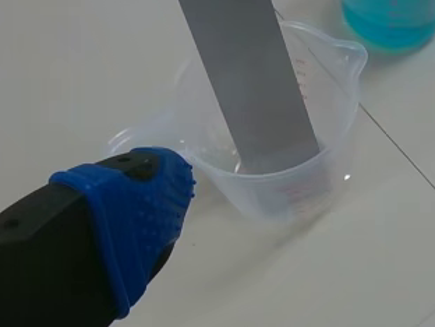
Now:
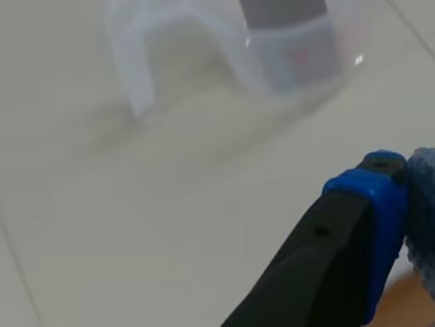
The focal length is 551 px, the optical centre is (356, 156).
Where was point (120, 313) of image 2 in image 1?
out of view
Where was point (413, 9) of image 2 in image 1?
[394, 124]
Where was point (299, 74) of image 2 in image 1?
[290, 200]
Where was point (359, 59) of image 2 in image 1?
[347, 177]
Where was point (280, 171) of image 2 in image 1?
[277, 296]
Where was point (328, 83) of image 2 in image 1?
[318, 203]
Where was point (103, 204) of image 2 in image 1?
out of view
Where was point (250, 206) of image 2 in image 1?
out of view
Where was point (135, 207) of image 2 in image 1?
out of view
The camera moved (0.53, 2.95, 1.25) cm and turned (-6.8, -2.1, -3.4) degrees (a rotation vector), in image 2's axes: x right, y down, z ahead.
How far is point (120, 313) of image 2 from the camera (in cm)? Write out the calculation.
In image 1: out of view, so can't triangulate
Estimated depth ≈ 26.1 cm
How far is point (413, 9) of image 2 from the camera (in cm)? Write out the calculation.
In image 1: (394, 124)
Lens distortion: small
Without the rotation = (394, 124) rotated by (6.8, 2.1, 3.4) degrees = (419, 60)
Disparity in y = 60 - 9 = 51 px
Pixels from centre = 60 - 156 = -96 px
Depth = (focal length × move down - pixels from centre × move ahead) / disparity = (551 × 2.95 - (-96) × 1.25) / 51 = (1625.45 - (-120)) / 51 = 1745.45 / 51 = 34.2 cm
